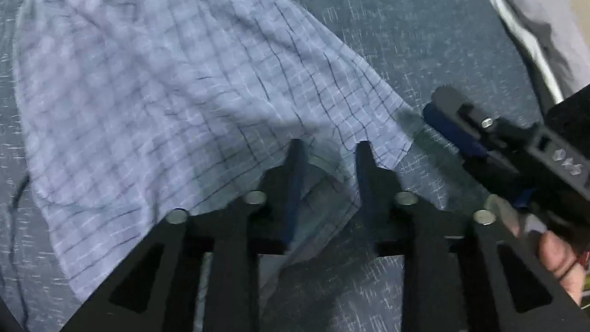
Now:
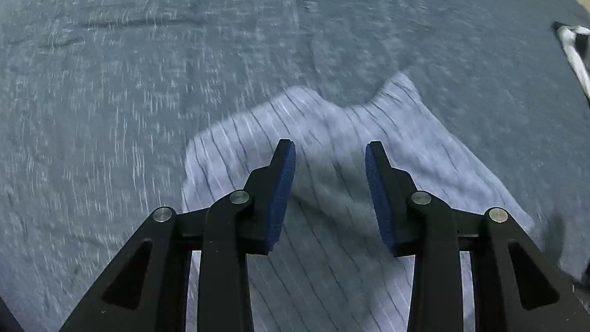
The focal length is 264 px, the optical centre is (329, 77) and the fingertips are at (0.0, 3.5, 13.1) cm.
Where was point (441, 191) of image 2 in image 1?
[269, 49]
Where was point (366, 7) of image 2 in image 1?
out of view
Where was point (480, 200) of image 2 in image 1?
[330, 73]
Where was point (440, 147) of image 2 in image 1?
[273, 7]
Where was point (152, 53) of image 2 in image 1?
out of view
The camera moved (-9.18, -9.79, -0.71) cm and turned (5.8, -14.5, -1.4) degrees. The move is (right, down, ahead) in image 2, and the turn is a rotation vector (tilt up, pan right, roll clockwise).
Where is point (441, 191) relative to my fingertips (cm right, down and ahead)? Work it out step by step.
Match in image 1: (269, 49)
Lens distortion: too large to triangulate
Estimated depth ≈ 19.8 cm
Right of the camera ≈ 9.6 cm
Down from the camera ≈ 9.9 cm
Offset = (right, down, depth) - fingertips = (9.6, 9.9, 19.8) - (0.0, 3.5, 13.1) = (9.6, 6.4, 6.7) cm
Between the fingers? no
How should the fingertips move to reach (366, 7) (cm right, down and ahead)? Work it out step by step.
Match in image 1: out of view, so can't triangulate
Estimated depth ≈ 28.3 cm
Right of the camera ≈ 4.0 cm
Down from the camera ≈ -7.7 cm
Offset = (right, down, depth) - fingertips = (4.0, -7.7, 28.3) - (0.0, 3.5, 13.1) = (4.0, -11.2, 15.2) cm
Between the fingers? no
